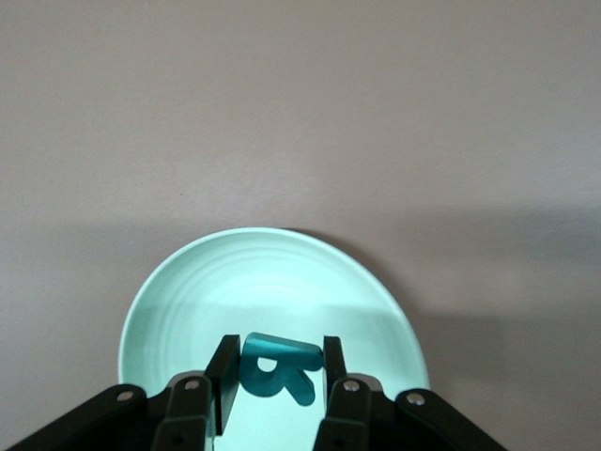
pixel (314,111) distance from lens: 23.4 cm.
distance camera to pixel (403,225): 22.5 cm.
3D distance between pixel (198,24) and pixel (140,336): 21.8 cm.
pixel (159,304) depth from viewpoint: 24.7 cm.
